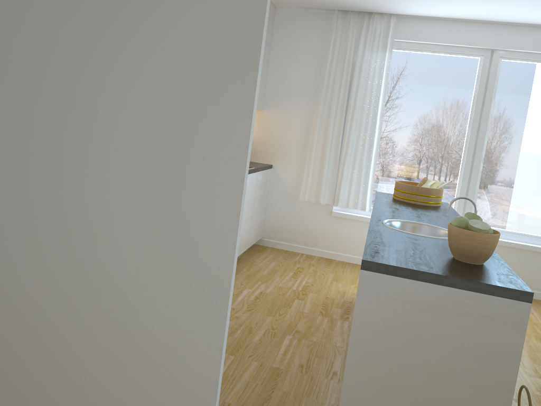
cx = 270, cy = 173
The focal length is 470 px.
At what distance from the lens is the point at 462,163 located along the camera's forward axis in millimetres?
4948

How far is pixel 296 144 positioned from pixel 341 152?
521mm

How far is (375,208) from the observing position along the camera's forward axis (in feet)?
10.2

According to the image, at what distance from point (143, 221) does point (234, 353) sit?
2.11m

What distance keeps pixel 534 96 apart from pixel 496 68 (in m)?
0.47

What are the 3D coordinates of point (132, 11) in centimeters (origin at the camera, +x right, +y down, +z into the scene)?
(-28, -33, 96)

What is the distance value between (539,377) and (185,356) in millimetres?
3010

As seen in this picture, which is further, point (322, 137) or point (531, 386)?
point (322, 137)

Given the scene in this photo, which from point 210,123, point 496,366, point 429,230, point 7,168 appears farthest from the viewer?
point 429,230

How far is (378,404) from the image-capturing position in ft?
5.91

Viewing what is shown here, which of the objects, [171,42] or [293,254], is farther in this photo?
[293,254]

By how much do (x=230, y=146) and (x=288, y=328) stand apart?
2.65m

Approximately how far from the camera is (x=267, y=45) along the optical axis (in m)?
5.12

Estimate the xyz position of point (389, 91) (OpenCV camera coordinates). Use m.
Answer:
(1.29, -0.90, 5.09)

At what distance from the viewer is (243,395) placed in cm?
244

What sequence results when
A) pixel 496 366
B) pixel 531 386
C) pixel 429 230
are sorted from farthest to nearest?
pixel 531 386 → pixel 429 230 → pixel 496 366

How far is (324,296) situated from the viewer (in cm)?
404

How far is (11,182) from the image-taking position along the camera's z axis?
1.07m

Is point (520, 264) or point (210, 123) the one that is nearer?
point (210, 123)

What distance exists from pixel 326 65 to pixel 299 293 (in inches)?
96.6

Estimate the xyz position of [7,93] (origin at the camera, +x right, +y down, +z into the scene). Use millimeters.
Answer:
(-591, -180, 1052)

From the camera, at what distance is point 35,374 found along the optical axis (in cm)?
109

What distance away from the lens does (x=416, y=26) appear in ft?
16.0
